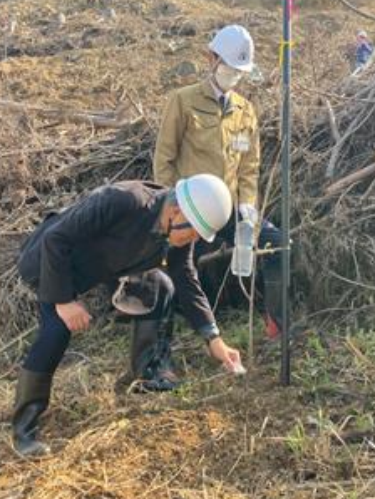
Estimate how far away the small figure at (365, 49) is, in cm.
775.8
